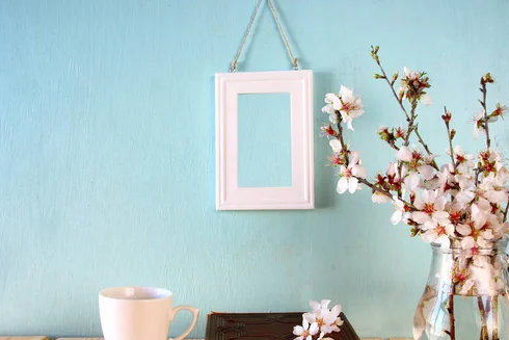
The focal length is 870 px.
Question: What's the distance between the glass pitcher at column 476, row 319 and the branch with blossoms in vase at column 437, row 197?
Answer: ~163mm

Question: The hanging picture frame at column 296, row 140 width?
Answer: ~150mm

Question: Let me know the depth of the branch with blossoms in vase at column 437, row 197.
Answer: ~1072mm

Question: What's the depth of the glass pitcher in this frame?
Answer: ~1087mm

